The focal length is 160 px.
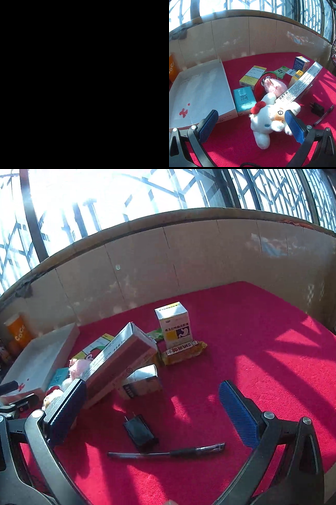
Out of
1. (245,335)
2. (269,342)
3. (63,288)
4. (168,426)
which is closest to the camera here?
(168,426)

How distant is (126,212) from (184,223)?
31.8 cm

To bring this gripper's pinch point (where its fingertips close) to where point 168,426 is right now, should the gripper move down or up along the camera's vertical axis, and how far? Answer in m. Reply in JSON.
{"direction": "down", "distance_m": 0.082}

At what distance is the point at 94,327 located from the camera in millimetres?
514

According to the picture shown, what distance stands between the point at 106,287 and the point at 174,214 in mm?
364

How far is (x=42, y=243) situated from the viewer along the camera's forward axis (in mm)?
433

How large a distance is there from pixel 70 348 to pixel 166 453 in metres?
0.40

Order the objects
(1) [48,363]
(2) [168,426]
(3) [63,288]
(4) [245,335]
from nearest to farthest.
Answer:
(2) [168,426] < (4) [245,335] < (1) [48,363] < (3) [63,288]

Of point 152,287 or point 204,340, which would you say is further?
point 152,287

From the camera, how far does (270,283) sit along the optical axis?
59.7 cm

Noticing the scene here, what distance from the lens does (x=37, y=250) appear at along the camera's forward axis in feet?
1.47

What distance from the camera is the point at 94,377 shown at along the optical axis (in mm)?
178

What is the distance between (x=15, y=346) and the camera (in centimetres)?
45.6

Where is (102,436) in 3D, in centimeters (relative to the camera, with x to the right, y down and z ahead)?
(-9.3, 14.8, 18.8)

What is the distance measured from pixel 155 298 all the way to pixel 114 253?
0.701 feet

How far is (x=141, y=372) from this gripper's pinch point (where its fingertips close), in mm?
112

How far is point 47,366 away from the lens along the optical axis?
0.37 metres

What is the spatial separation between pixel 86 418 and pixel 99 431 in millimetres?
42

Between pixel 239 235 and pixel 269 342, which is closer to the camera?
pixel 269 342

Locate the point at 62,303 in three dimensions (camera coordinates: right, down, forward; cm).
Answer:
(-38.7, -12.7, 49.1)

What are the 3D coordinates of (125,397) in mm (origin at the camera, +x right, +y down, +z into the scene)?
(-68, 98, 239)

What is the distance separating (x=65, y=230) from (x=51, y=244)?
89mm

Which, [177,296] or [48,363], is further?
[177,296]

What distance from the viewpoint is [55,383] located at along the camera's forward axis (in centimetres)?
26.5

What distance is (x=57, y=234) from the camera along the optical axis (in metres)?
0.45

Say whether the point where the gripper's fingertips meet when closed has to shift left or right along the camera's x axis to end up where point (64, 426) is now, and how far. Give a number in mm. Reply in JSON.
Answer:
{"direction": "left", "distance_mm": 46}

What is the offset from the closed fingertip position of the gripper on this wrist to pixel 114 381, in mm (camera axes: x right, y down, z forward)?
(-56, 20, 61)
